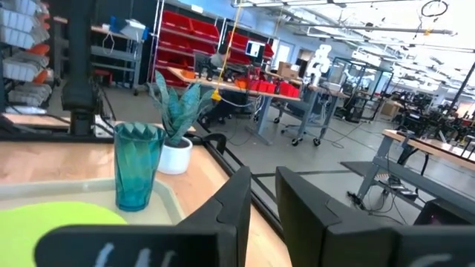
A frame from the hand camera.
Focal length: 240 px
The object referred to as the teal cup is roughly 16.4 cm long.
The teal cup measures 7.0 cm across.
